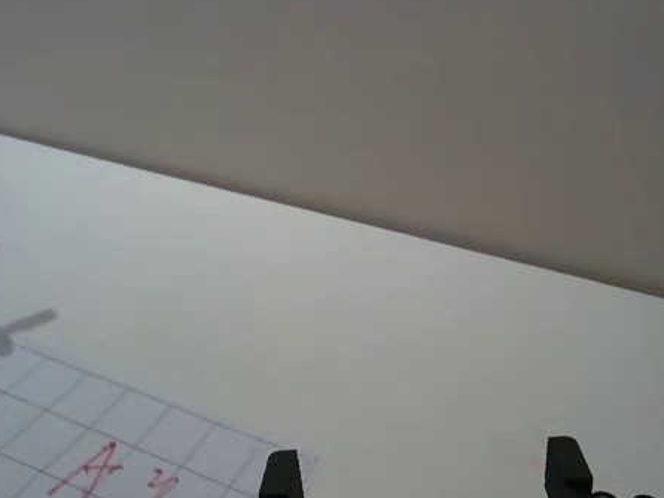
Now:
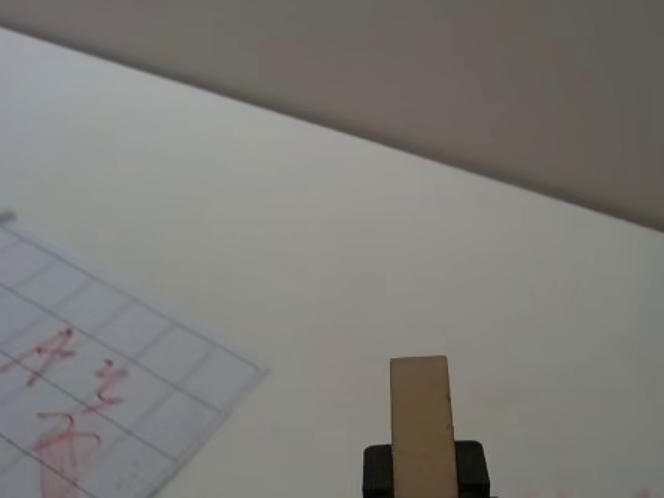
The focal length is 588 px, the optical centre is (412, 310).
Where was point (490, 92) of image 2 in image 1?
[491, 179]
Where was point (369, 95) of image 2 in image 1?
[378, 186]
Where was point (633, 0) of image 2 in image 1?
[618, 93]
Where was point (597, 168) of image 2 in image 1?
[596, 243]
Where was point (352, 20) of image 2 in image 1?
[360, 120]
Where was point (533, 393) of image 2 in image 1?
hidden
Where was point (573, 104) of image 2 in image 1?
[570, 186]
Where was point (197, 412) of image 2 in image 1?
out of view
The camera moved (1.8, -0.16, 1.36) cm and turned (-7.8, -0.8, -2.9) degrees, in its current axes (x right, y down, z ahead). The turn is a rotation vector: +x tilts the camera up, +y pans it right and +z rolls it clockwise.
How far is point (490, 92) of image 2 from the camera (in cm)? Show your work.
Match in image 1: (491, 179)
Lens distortion: small
Corrected for the turn = (491, 179) rotated by (7.8, 0.8, 2.9) degrees = (512, 96)
Disparity in x = 512 - 490 = 22 px
Pixels from centre = 512 - 412 = 100 px
Depth = (focal length × move right - pixels from centre × move ahead) / disparity = (588 × 1.8 - 100 × 1.36) / 22 = (1058.4 - 136) / 22 = 922.4 / 22 = 41.9 cm
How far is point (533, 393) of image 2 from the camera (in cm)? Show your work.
Match in image 1: hidden, so can't triangulate
Estimated depth ≈ 30.5 cm
